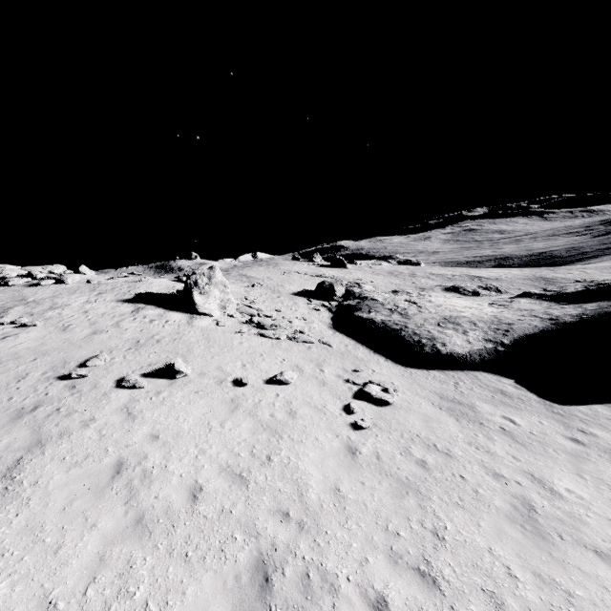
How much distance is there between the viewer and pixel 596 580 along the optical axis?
18.0 ft

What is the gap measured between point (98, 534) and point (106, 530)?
12cm

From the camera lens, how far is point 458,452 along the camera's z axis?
30.0 feet

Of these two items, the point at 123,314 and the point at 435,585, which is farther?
the point at 123,314

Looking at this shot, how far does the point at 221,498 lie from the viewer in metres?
6.79

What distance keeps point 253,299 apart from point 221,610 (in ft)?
71.6

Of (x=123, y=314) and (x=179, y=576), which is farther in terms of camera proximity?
(x=123, y=314)

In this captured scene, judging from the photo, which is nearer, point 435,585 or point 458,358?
point 435,585

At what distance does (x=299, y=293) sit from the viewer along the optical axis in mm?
31891

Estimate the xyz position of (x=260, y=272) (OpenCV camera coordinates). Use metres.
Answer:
(-6.87, -4.99, 46.28)

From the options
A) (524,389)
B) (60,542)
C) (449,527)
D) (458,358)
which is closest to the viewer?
(60,542)

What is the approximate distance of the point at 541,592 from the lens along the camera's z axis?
5.29m

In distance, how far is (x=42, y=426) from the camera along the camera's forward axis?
8445 mm

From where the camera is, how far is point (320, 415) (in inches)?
417

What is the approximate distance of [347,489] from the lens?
24.5 feet

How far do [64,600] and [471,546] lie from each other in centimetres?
717

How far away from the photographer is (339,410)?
11086 mm

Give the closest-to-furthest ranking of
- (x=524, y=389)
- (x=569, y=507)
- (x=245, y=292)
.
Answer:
(x=569, y=507)
(x=524, y=389)
(x=245, y=292)

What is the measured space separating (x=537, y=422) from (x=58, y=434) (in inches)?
614

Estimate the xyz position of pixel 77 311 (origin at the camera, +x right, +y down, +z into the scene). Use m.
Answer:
(-12.81, 0.35, 17.19)

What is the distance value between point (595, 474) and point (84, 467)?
43.8 feet

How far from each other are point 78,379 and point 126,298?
1028cm

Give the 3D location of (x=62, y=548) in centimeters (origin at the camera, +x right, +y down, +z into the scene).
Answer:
(-434, 434, 546)
